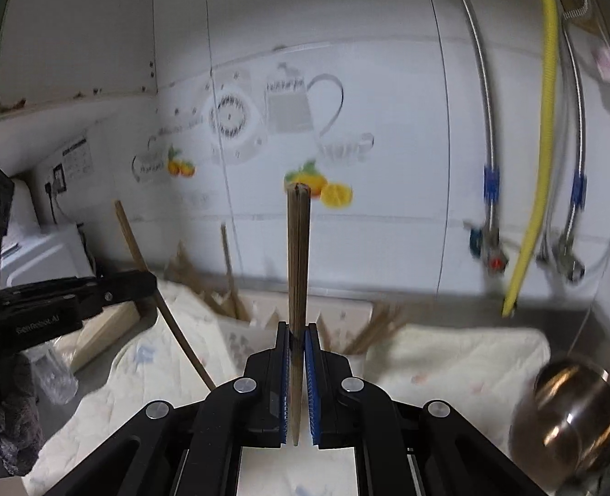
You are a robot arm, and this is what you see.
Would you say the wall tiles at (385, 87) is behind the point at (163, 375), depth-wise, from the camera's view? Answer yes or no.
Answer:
No.
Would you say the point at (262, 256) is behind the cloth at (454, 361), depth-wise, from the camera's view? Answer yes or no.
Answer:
Yes.
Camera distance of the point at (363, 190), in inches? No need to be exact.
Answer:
15 inches.
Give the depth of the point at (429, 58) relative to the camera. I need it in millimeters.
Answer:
269 millimeters.
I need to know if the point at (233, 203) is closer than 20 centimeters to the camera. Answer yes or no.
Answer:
No.
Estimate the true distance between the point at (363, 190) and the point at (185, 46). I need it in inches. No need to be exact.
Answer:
15 inches.
